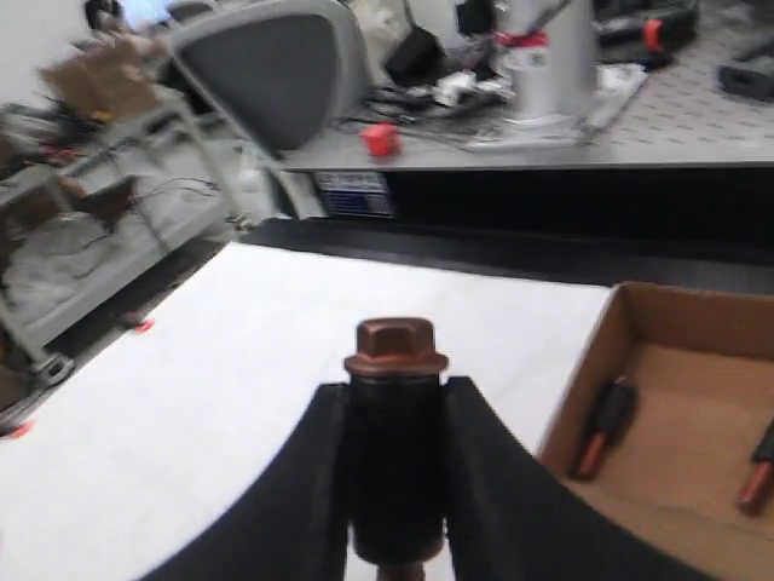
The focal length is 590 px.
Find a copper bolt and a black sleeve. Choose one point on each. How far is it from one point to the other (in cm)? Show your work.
Copper bolt: pixel (396, 343), depth ≈ 10.7 cm
Black sleeve: pixel (393, 465), depth ≈ 10.5 cm
Gap in the image plane ≈ 2.1 cm
Depth gap = 10.7 - 10.5 = 0.2 cm
Total distance = √(gap in the image plane² + depth gap²) = √(2.1² + 0.2²) = 2.1 cm
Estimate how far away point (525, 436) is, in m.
0.380
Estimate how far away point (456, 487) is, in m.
0.103
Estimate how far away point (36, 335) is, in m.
1.998
